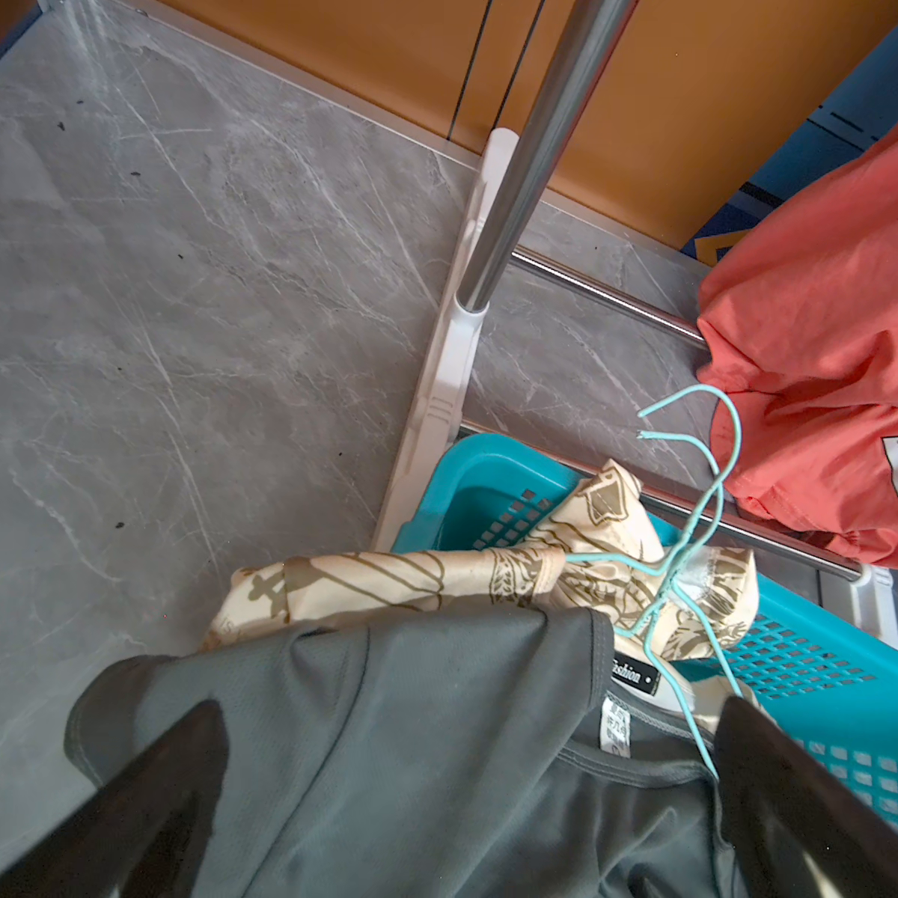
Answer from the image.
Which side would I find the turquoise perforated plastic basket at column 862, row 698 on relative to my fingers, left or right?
It's right for the turquoise perforated plastic basket at column 862, row 698.
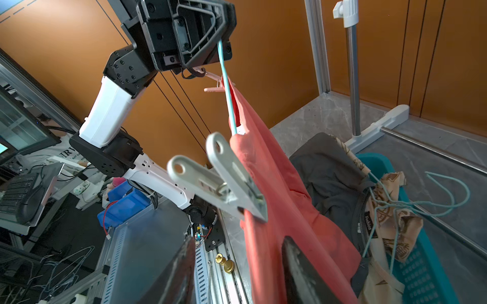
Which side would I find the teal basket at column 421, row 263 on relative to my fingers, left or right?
It's right for the teal basket at column 421, row 263.
